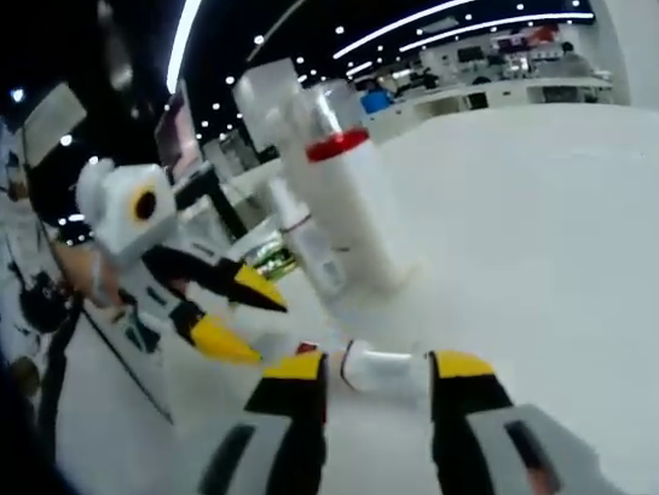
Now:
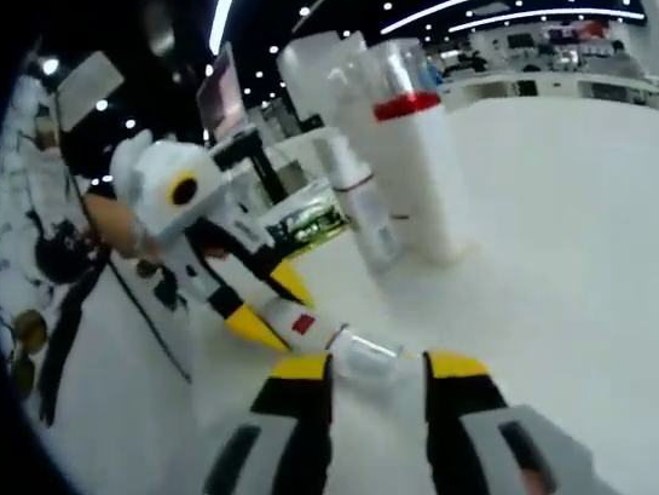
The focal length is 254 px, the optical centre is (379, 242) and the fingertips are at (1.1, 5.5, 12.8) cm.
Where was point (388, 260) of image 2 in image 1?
[337, 291]
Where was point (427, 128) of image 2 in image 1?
[356, 166]
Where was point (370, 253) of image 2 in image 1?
[319, 286]
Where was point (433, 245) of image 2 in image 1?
[376, 273]
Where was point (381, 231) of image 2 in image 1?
[326, 265]
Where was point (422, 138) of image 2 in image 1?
[352, 176]
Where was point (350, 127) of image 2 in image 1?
[288, 169]
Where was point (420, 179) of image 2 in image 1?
[354, 213]
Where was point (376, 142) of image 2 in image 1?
[311, 182]
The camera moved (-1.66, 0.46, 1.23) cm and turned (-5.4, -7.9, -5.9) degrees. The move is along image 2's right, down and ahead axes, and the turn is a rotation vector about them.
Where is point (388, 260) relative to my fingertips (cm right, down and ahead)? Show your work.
Same point in image 1: (337, 291)
Lens distortion: small
Without the rotation = (337, 291) rotated by (5.4, 7.9, 5.9) degrees = (369, 263)
Disparity in x = 369 − 388 = -19 px
Pixels from centre = 369 − 379 = -10 px
Depth = (focal length × move right − pixels from centre × move ahead) / disparity = (254 × (-1.66) − (-10) × 1.23) / (-19) = (-421.64 − (-12.3)) / (-19) = -409.34 / (-19) = 21.5 cm
Right of the camera = (x − centre x) × depth / focal length = (388 − 379) × 21.5 / 254 = 0.8 cm
Down from the camera = (y − centre y) × depth / focal length = (260 − 242) × 21.5 / 254 = 1.5 cm
Offset = (right, down, depth) − fingertips = (0.8, 1.5, 21.5) − (1.1, 5.5, 12.8) = (-0.3, -4.0, 8.7) cm
Between the fingers? no
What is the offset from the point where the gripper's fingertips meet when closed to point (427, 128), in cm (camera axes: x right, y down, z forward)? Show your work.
Same point in image 1: (356, 166)
Lens distortion: too large to triangulate
Depth ≈ 13.6 cm
Right of the camera ≈ 2.8 cm
Down from the camera ≈ -6.6 cm
Offset = (right, down, depth) − fingertips = (2.8, -6.6, 13.6) − (1.1, 5.5, 12.8) = (1.7, -12.1, 0.8) cm
Between the fingers? no
